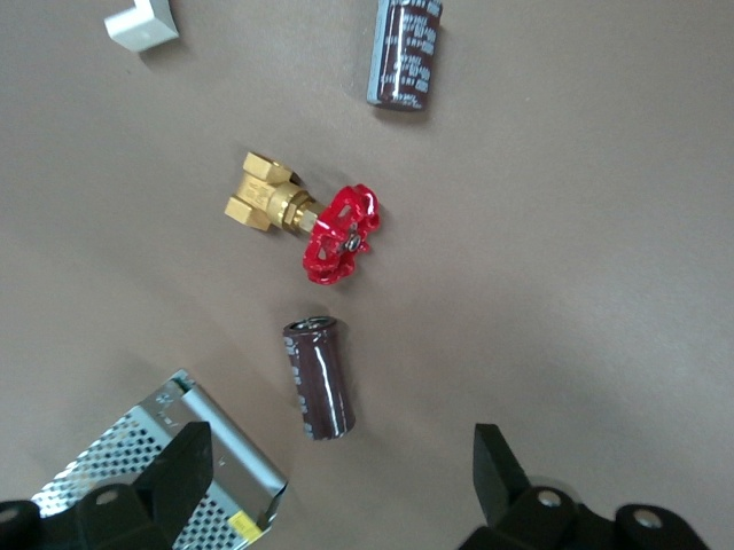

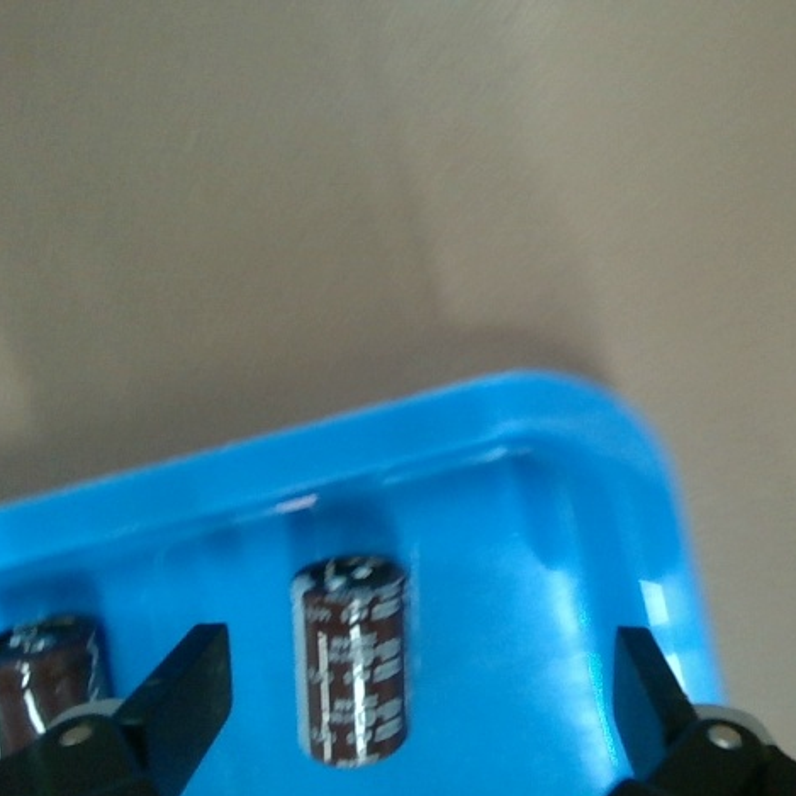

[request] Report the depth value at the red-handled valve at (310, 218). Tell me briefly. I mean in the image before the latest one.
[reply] Somewhere near 21.5 cm.
